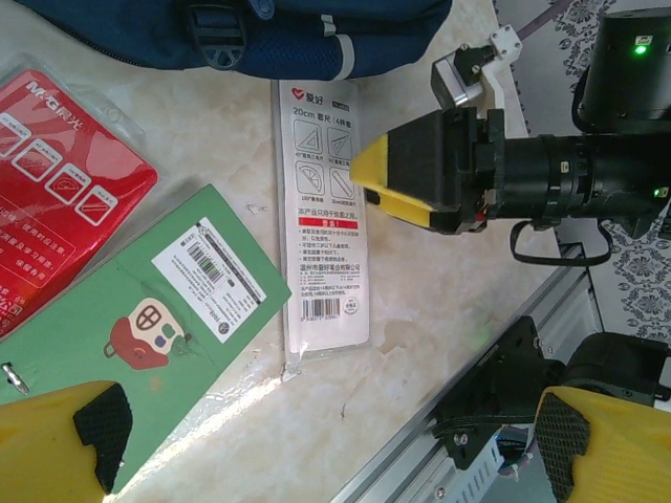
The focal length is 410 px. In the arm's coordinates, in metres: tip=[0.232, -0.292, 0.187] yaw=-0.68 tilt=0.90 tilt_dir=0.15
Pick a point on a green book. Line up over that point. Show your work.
Green book: at (136, 325)
Where the gripper would land: (137, 358)
Gap right in the picture ≈ -0.002 m
Gap up in the picture ≈ 0.017 m
Picture right, in the arm's axes = (cos(yaw), sin(yaw)) = (cos(-0.68), sin(-0.68)) = (0.778, -0.629)
Picture up, in the arm's axes = (-sin(yaw), cos(yaw)) = (0.629, 0.778)
Move = gap right · picture right + gap up · picture up = -0.002 · (0.778, -0.629) + 0.017 · (0.629, 0.778) = (0.009, 0.014) m
Goal = tip + move = (0.232, -0.292) + (0.009, 0.014) = (0.241, -0.278) m
Distance to move = √(0.009² + 0.014²) = 0.017 m
Lined up to begin with (within 0.02 m)? 0.017 < 0.02, so yes
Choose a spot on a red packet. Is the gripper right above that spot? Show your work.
Red packet: at (58, 179)
Where the gripper would land: (137, 358)
Gap right in the picture ≈ -0.042 m
Gap up in the picture ≈ 0.088 m
Picture right, in the arm's axes = (cos(yaw), sin(yaw)) = (cos(-0.68), sin(-0.68)) = (0.778, -0.629)
Picture up, in the arm's axes = (-sin(yaw), cos(yaw)) = (0.629, 0.778)
Move = gap right · picture right + gap up · picture up = -0.042 · (0.778, -0.629) + 0.088 · (0.629, 0.778) = (0.023, 0.095) m
Goal = tip + move = (0.232, -0.292) + (0.023, 0.095) = (0.255, -0.197) m
Distance to move = √(0.023² + 0.095²) = 0.098 m
Lined up (within 0.02 m)? 0.098 ≥ 0.02, so no
